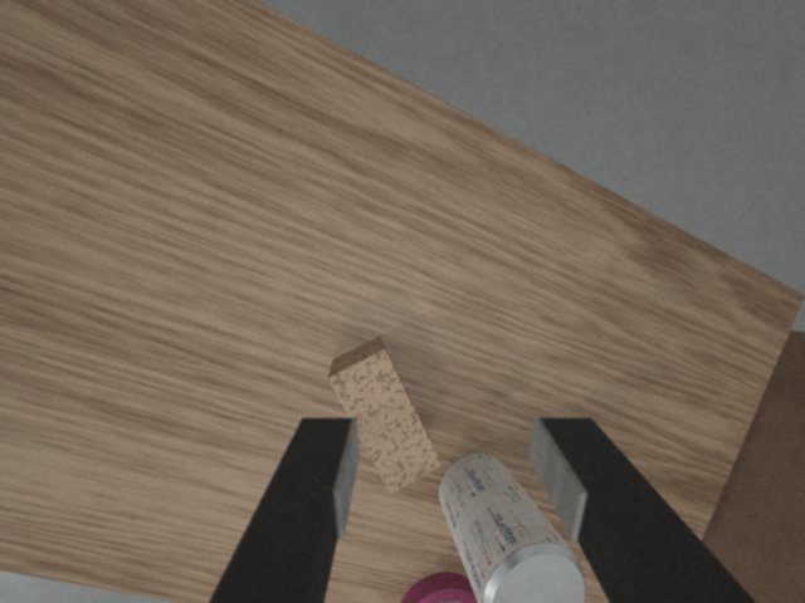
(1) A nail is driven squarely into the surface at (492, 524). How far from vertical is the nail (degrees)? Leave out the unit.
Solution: 90
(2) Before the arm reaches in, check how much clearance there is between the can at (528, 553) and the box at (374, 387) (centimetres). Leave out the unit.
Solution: 4
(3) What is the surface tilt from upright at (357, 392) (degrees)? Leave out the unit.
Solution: 90
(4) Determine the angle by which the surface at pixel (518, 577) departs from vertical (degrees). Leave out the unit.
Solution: 90
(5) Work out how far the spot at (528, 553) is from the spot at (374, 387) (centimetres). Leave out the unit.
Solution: 14
